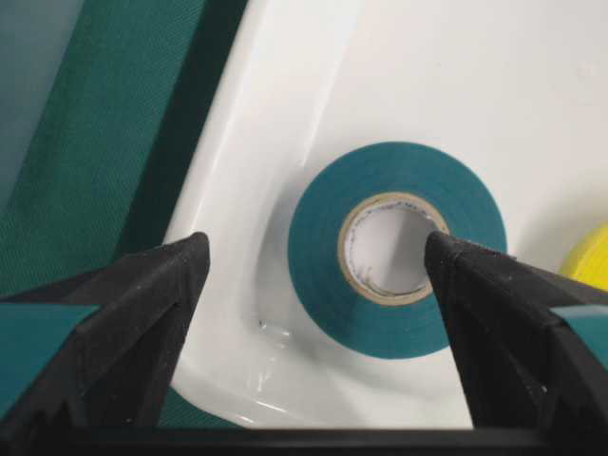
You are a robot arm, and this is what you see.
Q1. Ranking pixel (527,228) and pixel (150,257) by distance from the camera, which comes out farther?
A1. Pixel (527,228)

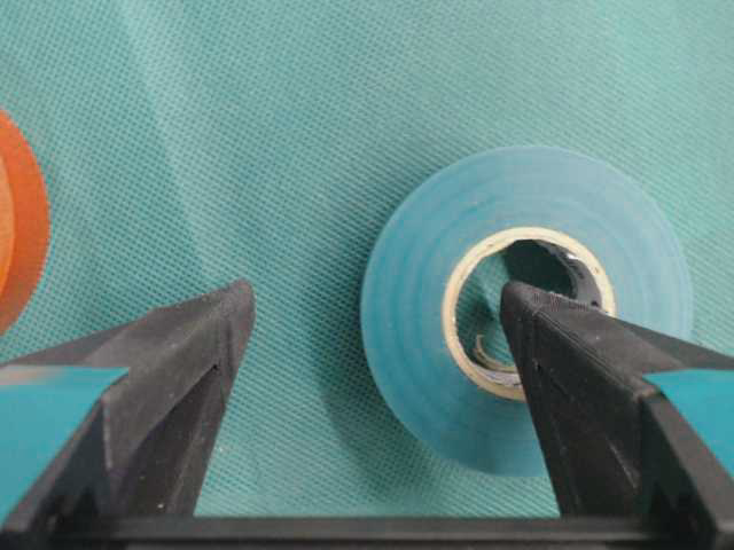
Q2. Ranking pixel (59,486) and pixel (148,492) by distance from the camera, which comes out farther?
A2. Pixel (148,492)

